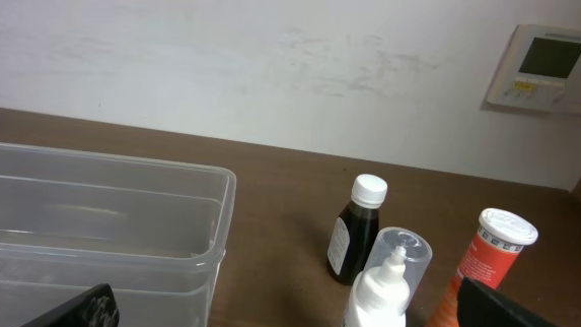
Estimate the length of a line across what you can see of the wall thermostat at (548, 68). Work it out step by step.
Actual size: about 12.5 cm
Opposite edges: (543, 109), (554, 29)
Size in pixels = sqrt((554 - 543)^2 + (109 - 29)^2) = 81 px
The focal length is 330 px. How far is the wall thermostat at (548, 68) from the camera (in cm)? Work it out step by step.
Distance from the camera = focal length * actual size / size in pixels = 330 * 12.5 / 81 = 50.9 cm
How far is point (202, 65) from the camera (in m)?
0.566
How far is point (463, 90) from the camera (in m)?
0.549
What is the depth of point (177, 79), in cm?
58.1
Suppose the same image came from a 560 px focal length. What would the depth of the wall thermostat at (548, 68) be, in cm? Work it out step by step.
Distance from the camera = focal length * actual size / size in pixels = 560 * 12.5 / 81 = 86.4 cm
